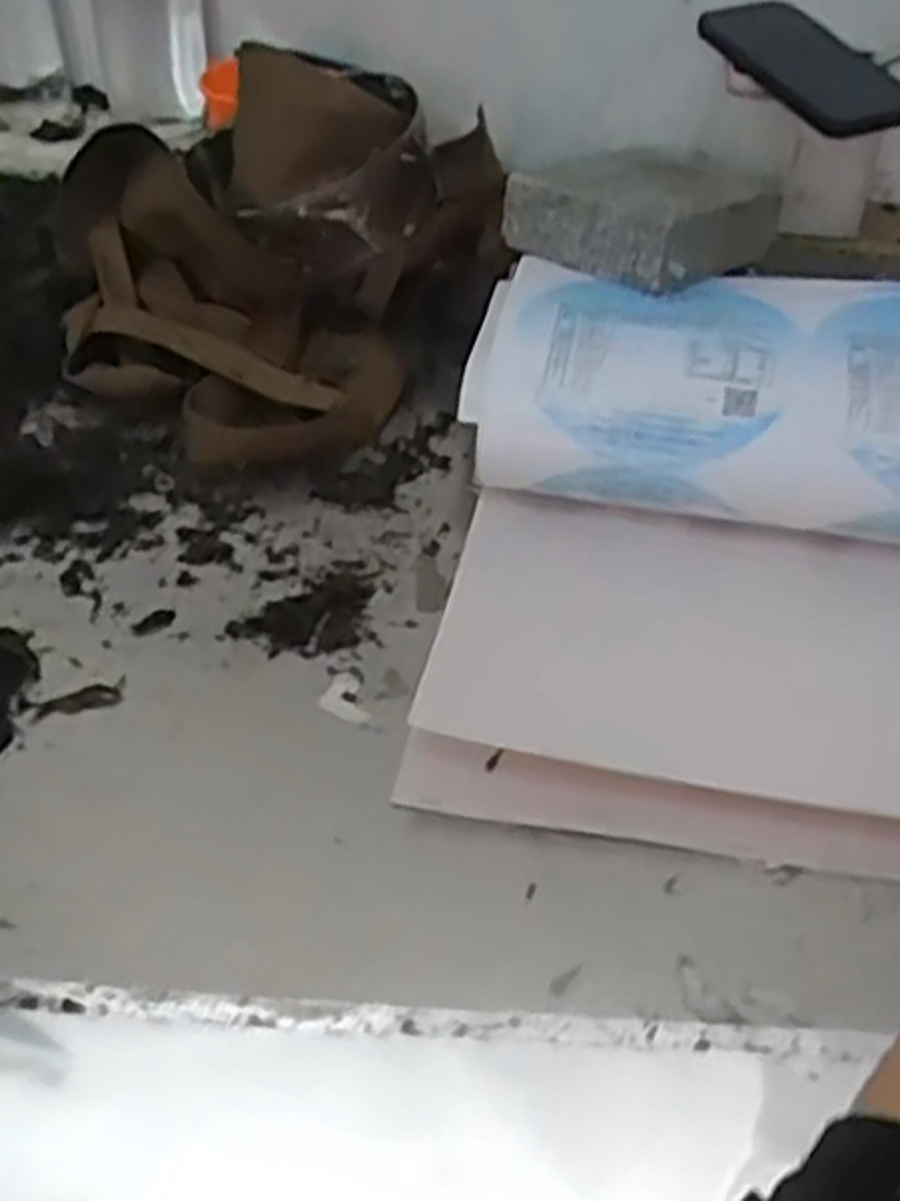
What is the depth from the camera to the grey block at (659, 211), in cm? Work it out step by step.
Edges: (504, 200), (776, 234)
Actual size across the view ≈ 16.9 cm
Size in pixels = √((776 − 504)² + (234 − 200)²) = 274 px
Focal length ≈ 1190 px
Depth = focal length × actual size / size in pixels = 1190 × 16.9 / 274 = 73.4 cm
